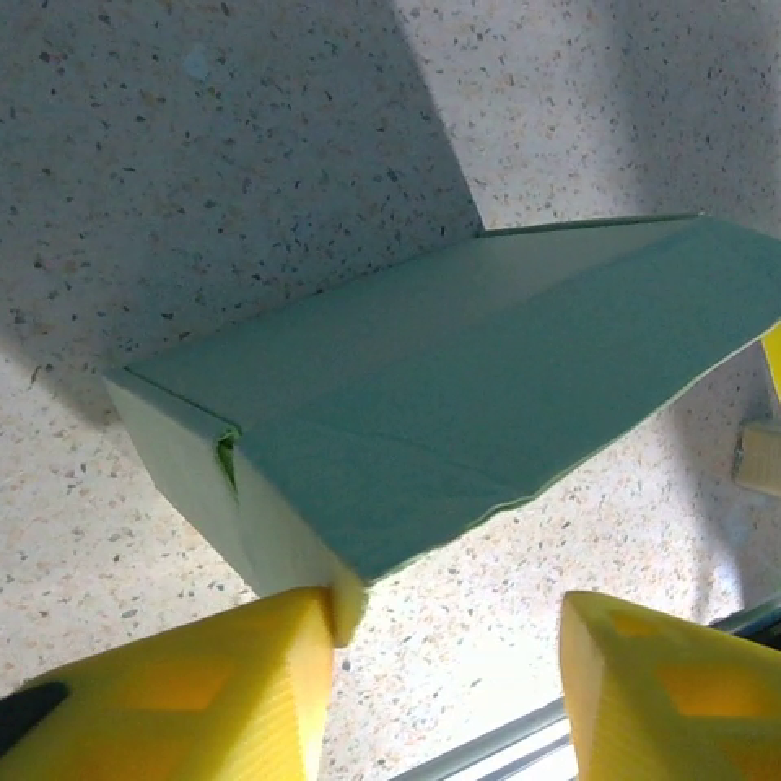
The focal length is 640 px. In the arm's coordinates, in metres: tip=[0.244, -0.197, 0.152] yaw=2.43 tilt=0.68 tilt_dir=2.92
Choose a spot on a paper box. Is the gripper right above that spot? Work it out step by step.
Paper box: at (344, 430)
Going straight down, the gripper lands at: (195, 433)
Offset right in the picture ≈ -0.002 m
Offset up in the picture ≈ 0.024 m
Picture right, in the arm's axes = (cos(yaw), sin(yaw)) = (cos(2.43), sin(2.43)) = (-0.757, 0.653)
Picture up, in the arm's axes = (-sin(yaw), cos(yaw)) = (-0.653, -0.757)
Move = offset right × picture right + offset up × picture up = -0.002 × (-0.757, 0.653) + 0.024 × (-0.653, -0.757) = (-0.014, -0.019) m
Target = tip + move = (0.244, -0.197) + (-0.014, -0.019) = (0.230, -0.216) m
Length of the move = √((-0.014)² + (-0.019)²) = 0.024 m
Lined up (within 0.02 m)? 0.024 ≥ 0.02, so no
